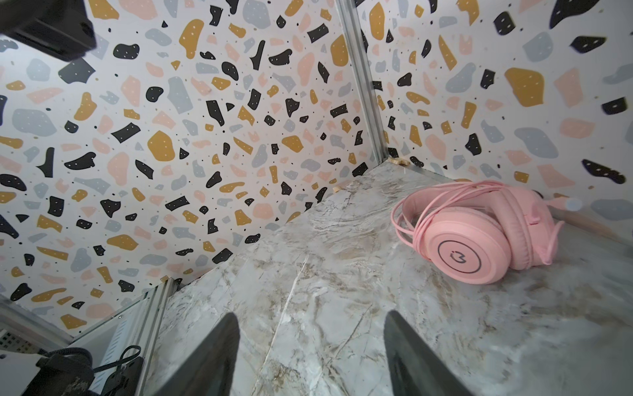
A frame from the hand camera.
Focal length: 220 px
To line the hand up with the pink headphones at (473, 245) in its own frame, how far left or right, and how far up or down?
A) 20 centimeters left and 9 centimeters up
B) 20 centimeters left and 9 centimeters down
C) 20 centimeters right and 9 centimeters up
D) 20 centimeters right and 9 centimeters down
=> D
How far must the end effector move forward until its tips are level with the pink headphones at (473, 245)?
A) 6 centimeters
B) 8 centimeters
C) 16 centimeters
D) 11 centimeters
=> C
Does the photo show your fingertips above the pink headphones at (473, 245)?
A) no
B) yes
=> A
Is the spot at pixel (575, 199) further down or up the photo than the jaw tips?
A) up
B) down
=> A
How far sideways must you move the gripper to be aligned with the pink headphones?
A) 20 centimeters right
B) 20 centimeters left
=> A
